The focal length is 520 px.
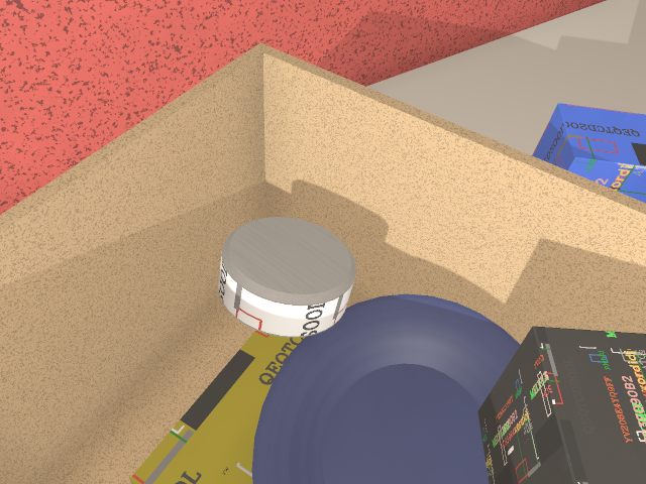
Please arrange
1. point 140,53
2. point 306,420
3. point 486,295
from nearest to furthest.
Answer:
point 306,420 → point 486,295 → point 140,53

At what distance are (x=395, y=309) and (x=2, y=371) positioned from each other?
0.234 metres

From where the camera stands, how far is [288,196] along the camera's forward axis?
444mm

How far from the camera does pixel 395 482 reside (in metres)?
0.329

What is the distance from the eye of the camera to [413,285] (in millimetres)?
428

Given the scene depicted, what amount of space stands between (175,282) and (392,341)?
170 mm

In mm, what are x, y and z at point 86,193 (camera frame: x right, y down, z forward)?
(-125, -26, 275)

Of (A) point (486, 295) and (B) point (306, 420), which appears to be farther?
(A) point (486, 295)

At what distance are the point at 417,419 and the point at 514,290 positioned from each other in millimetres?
114

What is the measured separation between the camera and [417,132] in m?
0.328

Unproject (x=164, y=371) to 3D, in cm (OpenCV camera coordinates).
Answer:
(-13.2, 10.8, 43.2)

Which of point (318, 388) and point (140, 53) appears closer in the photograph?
point (318, 388)

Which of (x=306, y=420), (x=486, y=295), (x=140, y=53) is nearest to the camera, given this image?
(x=306, y=420)

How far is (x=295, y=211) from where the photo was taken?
1.484 ft

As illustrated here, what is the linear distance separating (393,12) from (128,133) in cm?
50.1

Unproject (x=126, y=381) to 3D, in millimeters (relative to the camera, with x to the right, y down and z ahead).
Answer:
(-152, 108, 403)

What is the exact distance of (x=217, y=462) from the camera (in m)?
0.327

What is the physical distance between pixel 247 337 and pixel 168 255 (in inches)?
4.84

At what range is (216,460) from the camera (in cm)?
32.8

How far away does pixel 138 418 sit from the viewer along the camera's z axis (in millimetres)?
405

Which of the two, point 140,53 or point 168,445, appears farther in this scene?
point 140,53

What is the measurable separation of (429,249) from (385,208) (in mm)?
46

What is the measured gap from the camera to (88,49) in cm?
48.3
